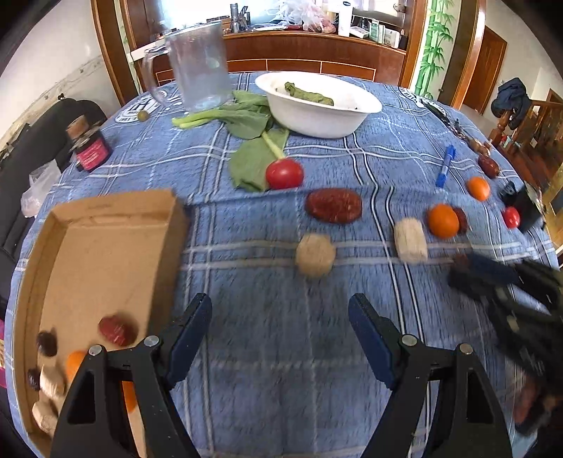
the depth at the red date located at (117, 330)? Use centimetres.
Depth: 10.8 centimetres.
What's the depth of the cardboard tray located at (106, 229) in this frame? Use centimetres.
Its depth is about 17.0 centimetres.
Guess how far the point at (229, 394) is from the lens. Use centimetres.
I'd estimate 10.7 centimetres.
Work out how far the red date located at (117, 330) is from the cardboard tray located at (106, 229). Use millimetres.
Looks like 117 millimetres.
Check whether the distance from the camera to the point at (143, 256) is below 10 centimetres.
No
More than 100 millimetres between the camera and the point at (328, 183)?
Yes
